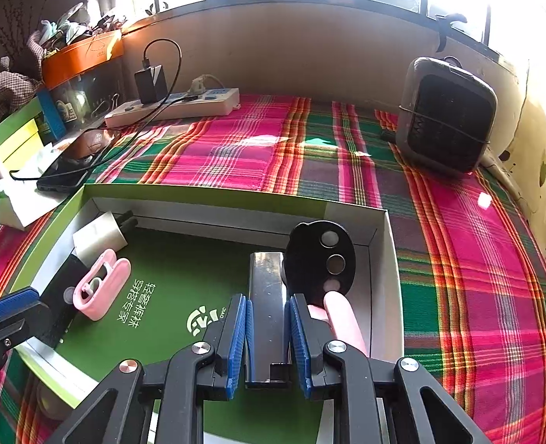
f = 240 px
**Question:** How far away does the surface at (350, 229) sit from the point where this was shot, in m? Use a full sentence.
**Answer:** The surface at (350, 229) appears at a camera distance of 0.147 meters.

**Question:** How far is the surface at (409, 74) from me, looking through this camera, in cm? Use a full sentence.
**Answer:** From where the picture was taken, the surface at (409, 74) is about 20.0 centimeters away.

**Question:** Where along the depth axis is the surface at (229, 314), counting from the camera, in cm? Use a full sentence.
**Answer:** The camera sees the surface at (229, 314) at a depth of 9.9 centimeters.

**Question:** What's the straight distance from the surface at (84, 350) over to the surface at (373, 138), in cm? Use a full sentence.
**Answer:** As the crow flies, the surface at (84, 350) to the surface at (373, 138) is 36.9 centimeters.

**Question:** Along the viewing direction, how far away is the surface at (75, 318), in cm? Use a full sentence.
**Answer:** The camera sees the surface at (75, 318) at a depth of 11.3 centimeters.

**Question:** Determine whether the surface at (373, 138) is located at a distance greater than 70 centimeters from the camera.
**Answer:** No.

